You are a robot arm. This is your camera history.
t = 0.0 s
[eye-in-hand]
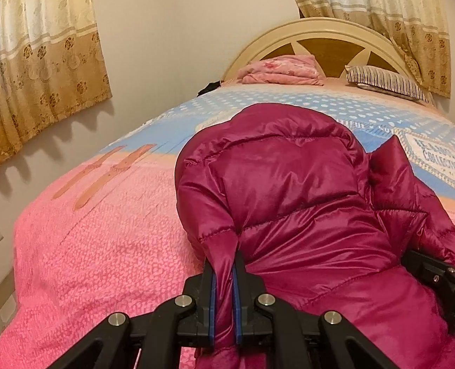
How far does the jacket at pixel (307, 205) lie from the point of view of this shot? About 13.1 cm
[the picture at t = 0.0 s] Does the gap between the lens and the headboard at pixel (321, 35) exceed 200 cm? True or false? False
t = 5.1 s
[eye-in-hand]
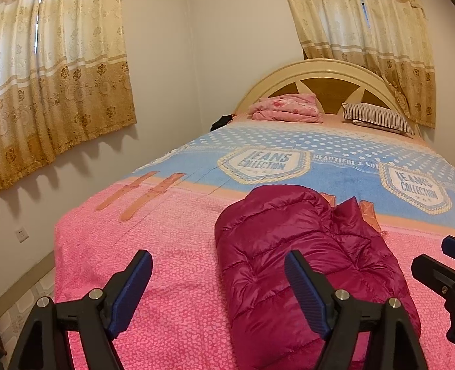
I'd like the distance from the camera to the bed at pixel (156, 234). About 40.3 cm
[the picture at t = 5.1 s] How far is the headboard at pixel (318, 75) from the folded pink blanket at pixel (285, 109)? About 61.8 cm
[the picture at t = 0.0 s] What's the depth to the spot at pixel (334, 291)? About 9.2 cm
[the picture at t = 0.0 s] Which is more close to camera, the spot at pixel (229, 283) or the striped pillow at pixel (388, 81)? The spot at pixel (229, 283)
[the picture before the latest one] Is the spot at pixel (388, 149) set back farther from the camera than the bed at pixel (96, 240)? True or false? False
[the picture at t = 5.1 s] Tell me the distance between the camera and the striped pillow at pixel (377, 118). About 121.8 cm
